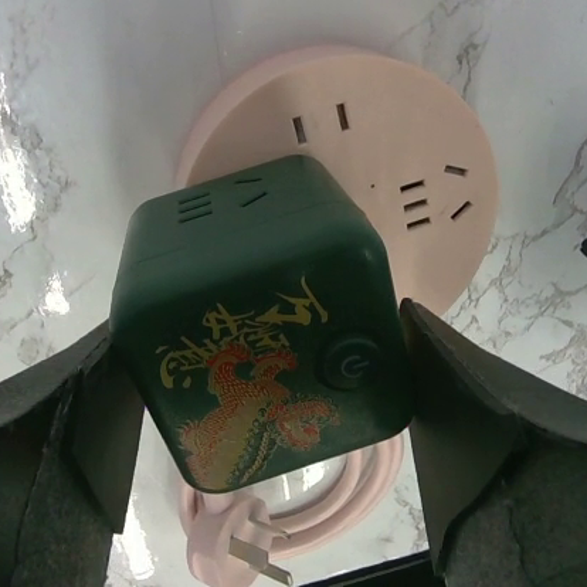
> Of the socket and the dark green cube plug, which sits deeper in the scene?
the socket
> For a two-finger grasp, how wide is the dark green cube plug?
approx. 5.4 centimetres
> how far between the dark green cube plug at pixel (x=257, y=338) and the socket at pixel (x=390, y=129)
approx. 8.0 centimetres
